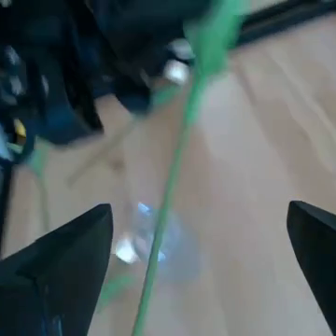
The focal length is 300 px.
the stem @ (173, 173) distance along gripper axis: 367 millimeters
